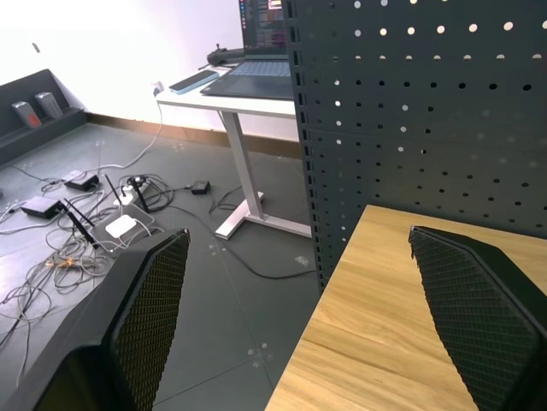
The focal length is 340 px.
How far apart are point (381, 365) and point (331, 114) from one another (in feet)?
0.881

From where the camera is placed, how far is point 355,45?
1.081 feet

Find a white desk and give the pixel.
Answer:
(239, 105)

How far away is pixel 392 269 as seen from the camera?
0.357 m

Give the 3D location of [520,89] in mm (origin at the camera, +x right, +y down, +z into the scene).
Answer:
(207, -98, 279)

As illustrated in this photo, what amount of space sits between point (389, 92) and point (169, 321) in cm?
32.8

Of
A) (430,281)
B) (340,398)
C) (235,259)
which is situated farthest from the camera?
(235,259)

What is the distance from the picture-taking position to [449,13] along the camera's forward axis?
0.894 feet

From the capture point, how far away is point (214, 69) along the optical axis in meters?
1.104

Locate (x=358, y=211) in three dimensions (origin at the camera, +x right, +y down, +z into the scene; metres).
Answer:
(0.118, 0.007, 0.472)

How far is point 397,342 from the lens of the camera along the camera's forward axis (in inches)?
11.40

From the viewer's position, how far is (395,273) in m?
0.352

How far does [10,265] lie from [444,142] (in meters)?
1.864

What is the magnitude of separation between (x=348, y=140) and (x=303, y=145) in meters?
0.069

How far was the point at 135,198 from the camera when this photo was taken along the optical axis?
1.719 m

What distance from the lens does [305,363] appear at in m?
0.288

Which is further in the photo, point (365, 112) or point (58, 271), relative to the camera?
point (58, 271)

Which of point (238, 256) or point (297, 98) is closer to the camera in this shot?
point (297, 98)
